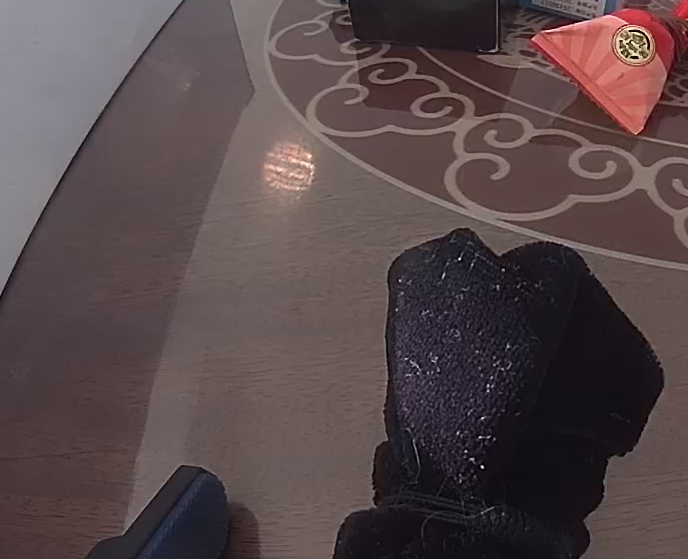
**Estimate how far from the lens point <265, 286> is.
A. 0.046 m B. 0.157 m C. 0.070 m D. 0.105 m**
B.

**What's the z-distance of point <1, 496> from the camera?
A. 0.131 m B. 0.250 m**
A.

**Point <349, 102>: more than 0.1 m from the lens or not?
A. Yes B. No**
A.

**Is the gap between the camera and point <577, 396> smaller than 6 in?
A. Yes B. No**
A.

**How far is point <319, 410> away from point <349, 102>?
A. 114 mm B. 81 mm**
A.

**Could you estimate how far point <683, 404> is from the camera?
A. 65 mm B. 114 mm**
B.

